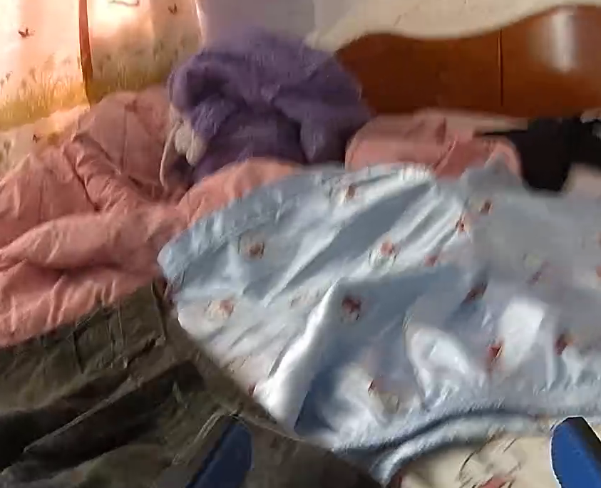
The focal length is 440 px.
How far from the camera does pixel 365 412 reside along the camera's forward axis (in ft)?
0.75

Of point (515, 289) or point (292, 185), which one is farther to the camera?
point (292, 185)

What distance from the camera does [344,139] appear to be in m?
0.66

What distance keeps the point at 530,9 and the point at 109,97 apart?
3.247 ft

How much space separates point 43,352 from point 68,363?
0.154ft

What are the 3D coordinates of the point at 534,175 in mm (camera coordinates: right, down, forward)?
(311, -102, 530)

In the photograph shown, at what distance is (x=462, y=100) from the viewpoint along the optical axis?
3.370 ft

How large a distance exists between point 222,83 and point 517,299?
583 mm

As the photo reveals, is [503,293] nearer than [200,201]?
Yes

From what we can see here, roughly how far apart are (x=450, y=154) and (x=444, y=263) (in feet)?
0.83

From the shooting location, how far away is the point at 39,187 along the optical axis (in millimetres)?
765

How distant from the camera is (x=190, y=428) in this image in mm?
225

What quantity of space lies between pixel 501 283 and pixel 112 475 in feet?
1.02

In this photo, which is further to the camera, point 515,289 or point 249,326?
point 249,326

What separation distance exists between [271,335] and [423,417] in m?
0.17

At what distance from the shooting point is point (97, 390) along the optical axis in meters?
0.29

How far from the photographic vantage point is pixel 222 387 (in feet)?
0.82

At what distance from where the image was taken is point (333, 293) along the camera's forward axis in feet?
1.08

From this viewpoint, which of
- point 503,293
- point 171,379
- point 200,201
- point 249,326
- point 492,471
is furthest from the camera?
point 200,201

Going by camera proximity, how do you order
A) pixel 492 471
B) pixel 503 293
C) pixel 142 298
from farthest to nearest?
pixel 142 298, pixel 503 293, pixel 492 471

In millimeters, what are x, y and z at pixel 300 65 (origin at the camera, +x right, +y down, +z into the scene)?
(-11, -274, 637)

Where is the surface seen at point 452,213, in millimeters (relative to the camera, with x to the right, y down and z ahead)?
(153, -33, 428)

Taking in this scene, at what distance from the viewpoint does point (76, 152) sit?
0.81 m
